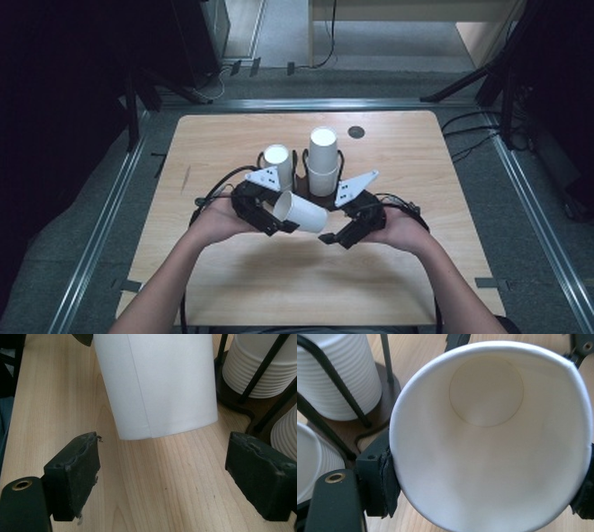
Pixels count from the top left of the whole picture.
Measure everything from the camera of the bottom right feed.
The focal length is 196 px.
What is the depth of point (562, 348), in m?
0.33
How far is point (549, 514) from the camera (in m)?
0.08
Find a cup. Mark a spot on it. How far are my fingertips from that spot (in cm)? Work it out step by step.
Where the fingertips would meet: at (472, 446), depth ≈ 11.4 cm
Cup: at (490, 436), depth ≈ 13.7 cm
Forward = object depth - fingertip depth = 13.7 - 11.4 = 2.3 cm
Right of the fingertips ≈ 1.5 cm
Down from the fingertips ≈ -0.5 cm
Straight-line distance = sqrt(forward^2 + right^2 + down^2) = sqrt(2.3^2 + 1.5^2 + (-0.5)^2) = 2.8 cm
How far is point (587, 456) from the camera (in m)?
0.07
